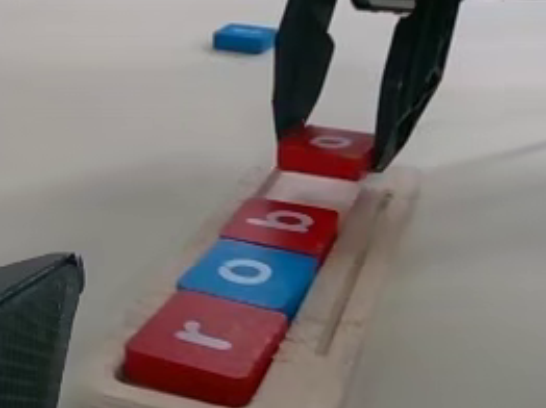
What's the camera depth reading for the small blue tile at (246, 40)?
About 46.9 cm.
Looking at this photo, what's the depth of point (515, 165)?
About 32.7 cm.
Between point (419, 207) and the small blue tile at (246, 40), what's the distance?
About 21.6 cm.
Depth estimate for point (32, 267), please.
About 9.4 cm.
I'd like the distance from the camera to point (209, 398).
About 18.2 cm.
